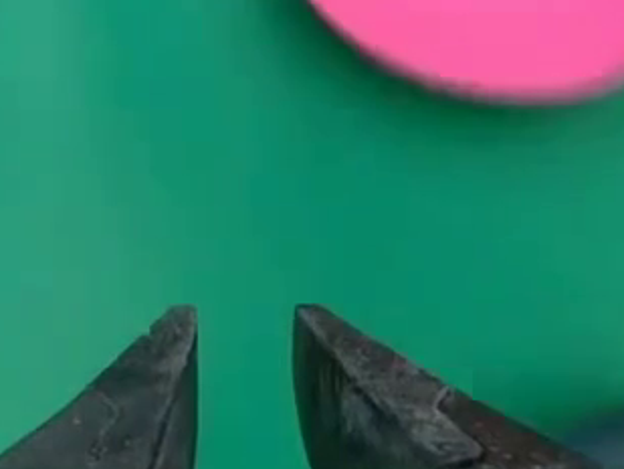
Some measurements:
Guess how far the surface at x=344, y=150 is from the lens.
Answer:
About 294mm from the camera.
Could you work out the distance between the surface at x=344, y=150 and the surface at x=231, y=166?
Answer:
Close to 51mm.
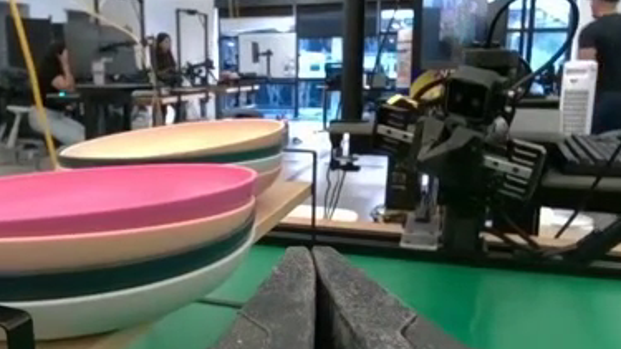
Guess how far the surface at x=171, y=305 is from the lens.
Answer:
About 238mm from the camera.
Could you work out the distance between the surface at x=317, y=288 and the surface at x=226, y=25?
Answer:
Close to 5611mm.
